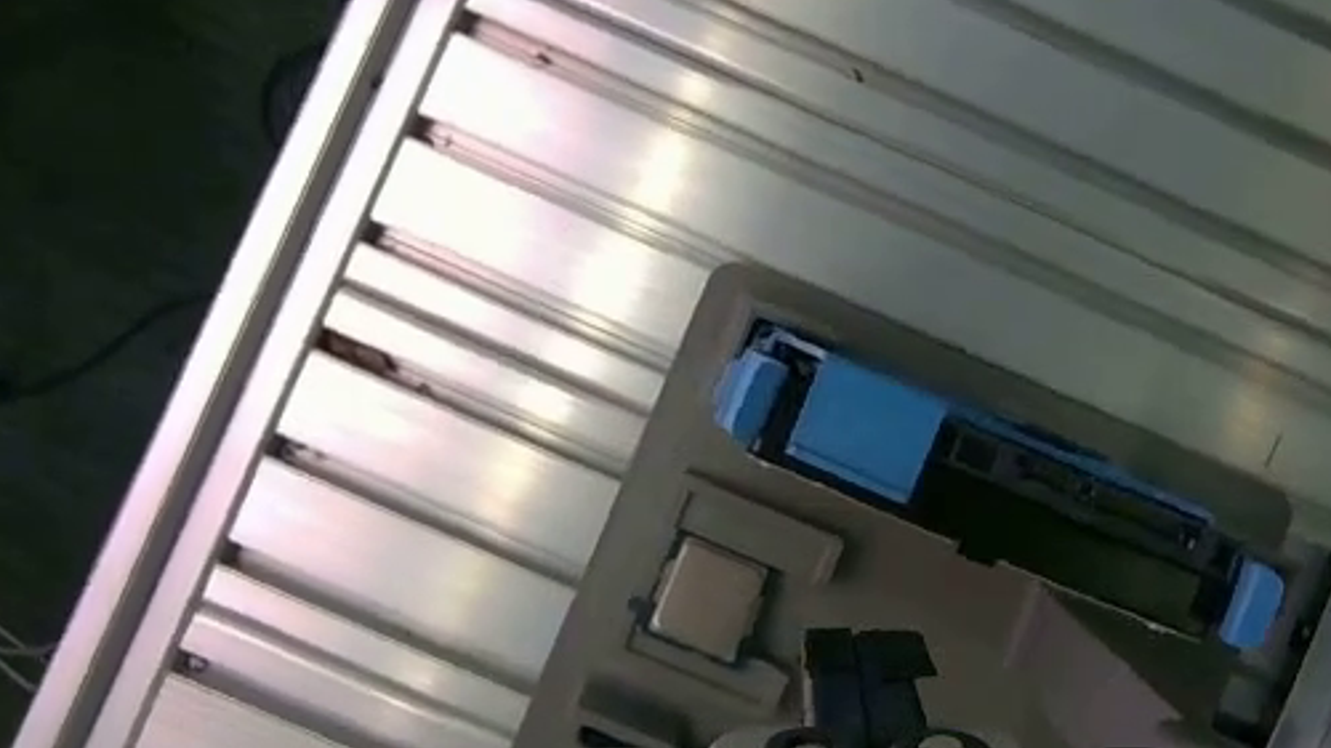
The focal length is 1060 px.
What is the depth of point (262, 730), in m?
0.356
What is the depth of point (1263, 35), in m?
0.373
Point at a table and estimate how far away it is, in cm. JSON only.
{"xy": [1010, 22], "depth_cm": 37.4}
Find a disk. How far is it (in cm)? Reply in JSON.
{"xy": [1010, 477], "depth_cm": 21.1}
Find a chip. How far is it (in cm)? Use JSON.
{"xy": [709, 597], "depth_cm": 34.6}
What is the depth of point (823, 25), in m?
0.369
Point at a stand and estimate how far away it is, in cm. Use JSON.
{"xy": [610, 669], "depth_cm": 35.0}
